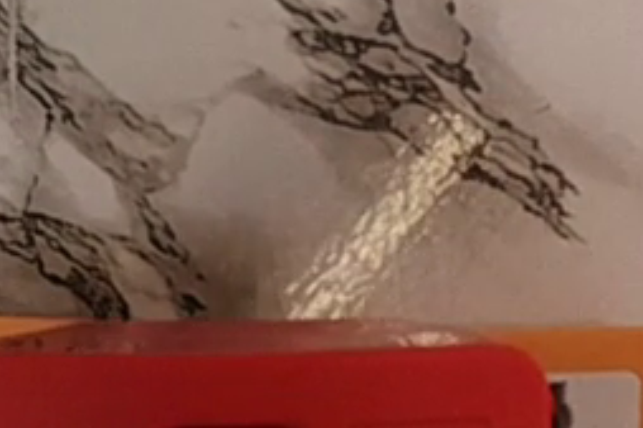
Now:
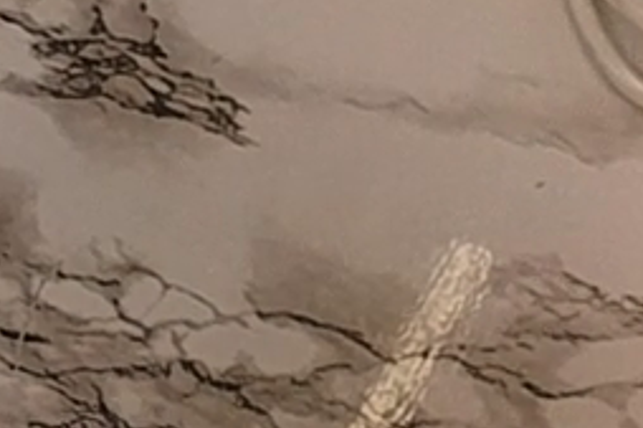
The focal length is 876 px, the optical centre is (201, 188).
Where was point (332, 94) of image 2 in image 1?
out of view
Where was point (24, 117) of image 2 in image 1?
[276, 142]
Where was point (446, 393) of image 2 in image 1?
out of view
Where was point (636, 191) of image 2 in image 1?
out of view
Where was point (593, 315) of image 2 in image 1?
out of view
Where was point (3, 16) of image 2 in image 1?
out of view
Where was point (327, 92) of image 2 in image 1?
out of view
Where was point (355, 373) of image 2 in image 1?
out of view
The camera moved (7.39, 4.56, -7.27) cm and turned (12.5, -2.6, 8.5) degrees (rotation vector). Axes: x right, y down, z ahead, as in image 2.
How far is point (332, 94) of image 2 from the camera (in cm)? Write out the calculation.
Match in image 1: out of view, so can't triangulate
Depth by eye ≈ 23.3 cm
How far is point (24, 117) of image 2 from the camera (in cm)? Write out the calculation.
Match in image 1: (276, 142)
Lens distortion: small
Without the rotation = (276, 142) rotated by (-12.5, 2.6, -8.5) degrees = (324, 320)
Shift in x = 324 − 24 = 300 px
Pixels from centre = 324 − 201 = 123 px
Depth = (focal length × move right − pixels from centre × move ahead) ÷ shift = (876 × 7.39 − 123 × (-7.27)) ÷ 300 = (6473.64 − (-894.21)) ÷ 300 = 7367.85 ÷ 300 = 24.6 cm
